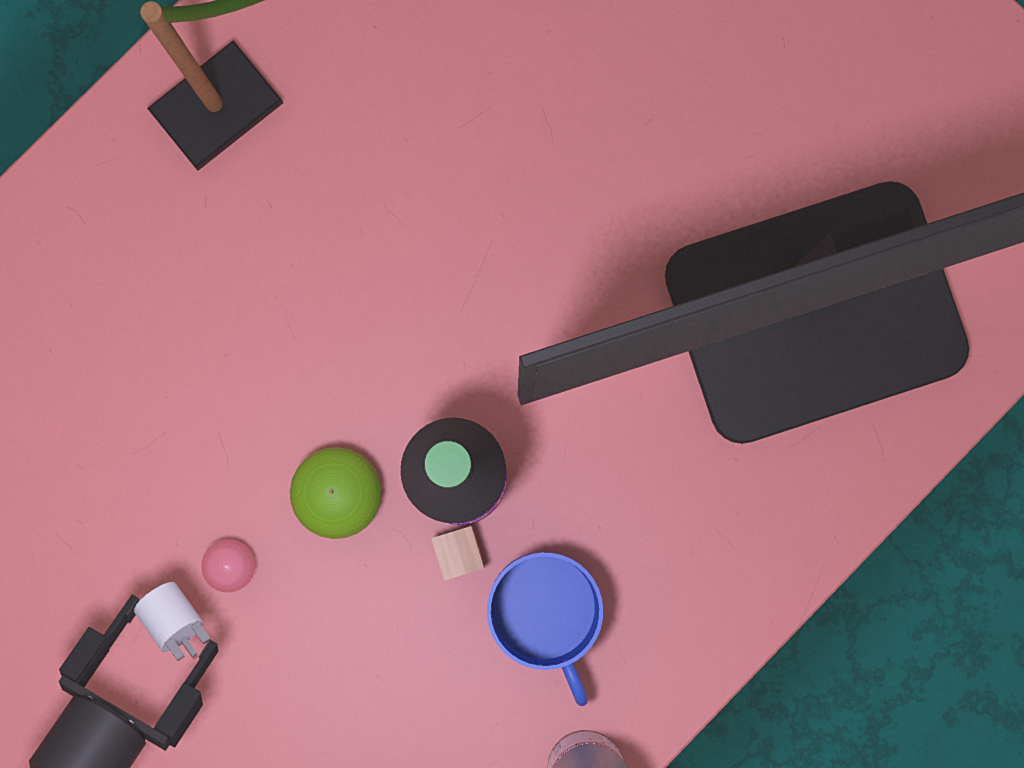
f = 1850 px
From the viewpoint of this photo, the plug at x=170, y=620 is 4.4 ft away.
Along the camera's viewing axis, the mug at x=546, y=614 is 4.9 ft out.
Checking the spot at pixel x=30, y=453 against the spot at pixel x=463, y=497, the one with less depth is the spot at pixel x=463, y=497.
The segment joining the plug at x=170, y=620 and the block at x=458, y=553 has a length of 0.8 ft.
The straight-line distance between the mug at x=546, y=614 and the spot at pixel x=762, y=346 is 0.9 ft.
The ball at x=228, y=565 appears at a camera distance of 4.8 ft.
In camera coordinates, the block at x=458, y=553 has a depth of 4.8 ft.
